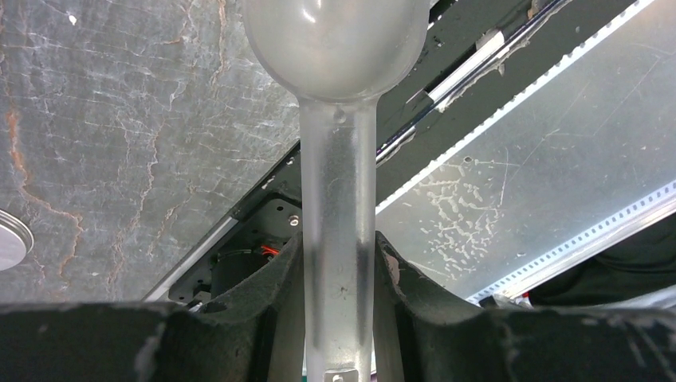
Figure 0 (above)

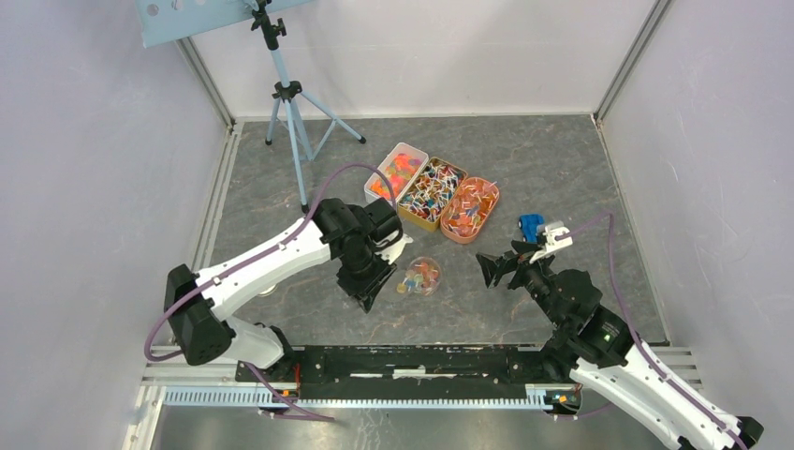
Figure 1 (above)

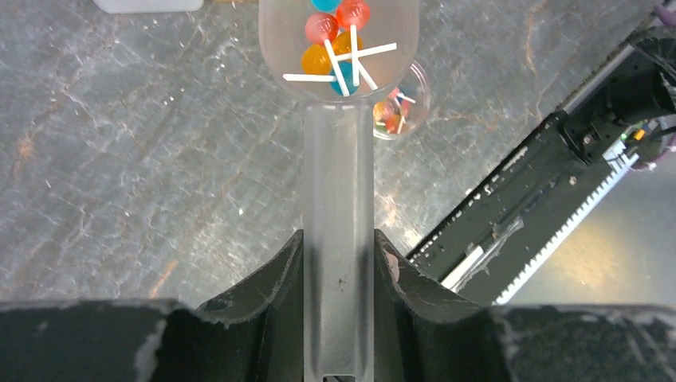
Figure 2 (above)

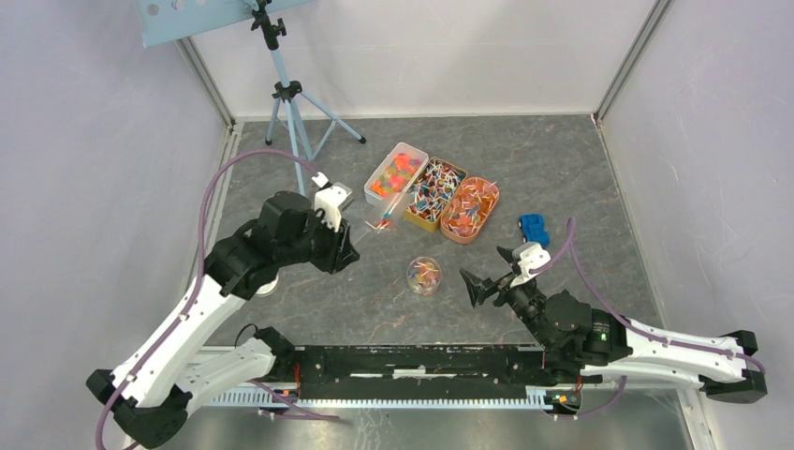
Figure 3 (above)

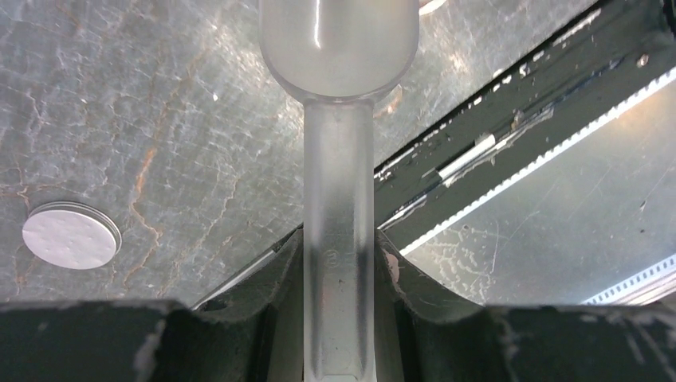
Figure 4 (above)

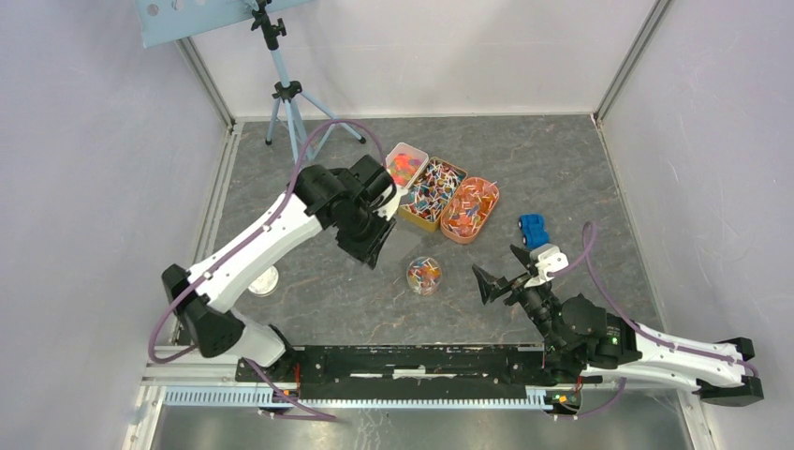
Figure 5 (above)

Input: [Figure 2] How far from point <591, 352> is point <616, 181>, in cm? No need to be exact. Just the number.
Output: 56
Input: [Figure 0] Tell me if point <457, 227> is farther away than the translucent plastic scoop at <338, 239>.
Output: yes
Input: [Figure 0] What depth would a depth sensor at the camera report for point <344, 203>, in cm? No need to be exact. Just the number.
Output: 11
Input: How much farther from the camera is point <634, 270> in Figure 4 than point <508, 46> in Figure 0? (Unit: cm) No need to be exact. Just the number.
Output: 29
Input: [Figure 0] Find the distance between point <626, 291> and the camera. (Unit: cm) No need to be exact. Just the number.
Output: 74
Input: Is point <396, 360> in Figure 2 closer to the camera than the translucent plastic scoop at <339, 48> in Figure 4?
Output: yes
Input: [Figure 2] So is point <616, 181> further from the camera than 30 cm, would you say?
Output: yes
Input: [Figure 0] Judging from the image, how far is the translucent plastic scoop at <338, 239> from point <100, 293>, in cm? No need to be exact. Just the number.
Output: 38
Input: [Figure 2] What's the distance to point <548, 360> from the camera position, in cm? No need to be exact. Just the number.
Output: 3
